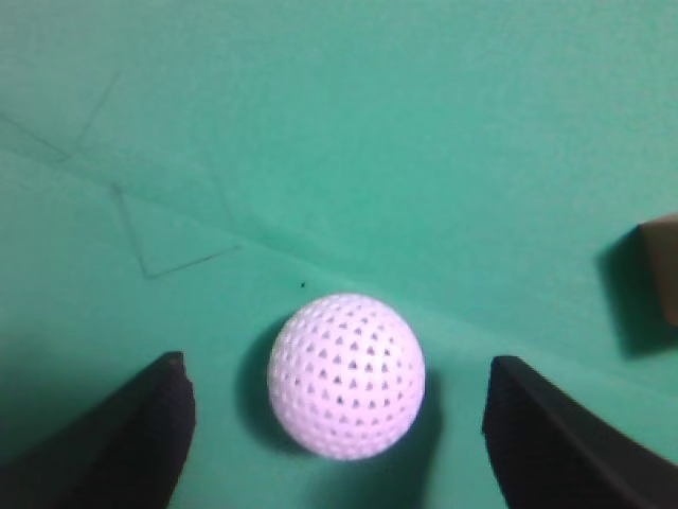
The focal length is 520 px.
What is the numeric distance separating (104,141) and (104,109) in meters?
0.01

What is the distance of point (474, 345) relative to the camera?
0.523 feet

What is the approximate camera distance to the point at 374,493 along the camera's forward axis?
160 millimetres

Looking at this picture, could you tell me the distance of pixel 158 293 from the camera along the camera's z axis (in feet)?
0.54

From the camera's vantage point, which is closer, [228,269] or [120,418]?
[120,418]

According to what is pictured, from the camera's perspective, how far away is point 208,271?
0.17m

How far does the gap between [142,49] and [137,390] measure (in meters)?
0.12

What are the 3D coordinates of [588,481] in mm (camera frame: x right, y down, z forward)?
(35, 35, 75)

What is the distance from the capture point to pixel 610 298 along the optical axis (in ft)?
0.52

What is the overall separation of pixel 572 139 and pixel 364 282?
3.03 inches

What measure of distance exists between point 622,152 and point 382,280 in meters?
0.08

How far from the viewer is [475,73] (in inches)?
6.39

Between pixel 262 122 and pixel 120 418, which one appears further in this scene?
pixel 262 122

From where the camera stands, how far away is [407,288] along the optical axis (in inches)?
6.34

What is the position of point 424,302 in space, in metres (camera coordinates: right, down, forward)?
(0.026, 0.021, 0.161)

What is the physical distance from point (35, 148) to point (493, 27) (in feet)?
0.49

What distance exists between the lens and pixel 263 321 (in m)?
0.16

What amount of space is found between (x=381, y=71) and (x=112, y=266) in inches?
4.16

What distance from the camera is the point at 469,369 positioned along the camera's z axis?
0.16 metres

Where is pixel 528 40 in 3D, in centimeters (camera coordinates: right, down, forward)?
(5.8, -6.0, 16.2)
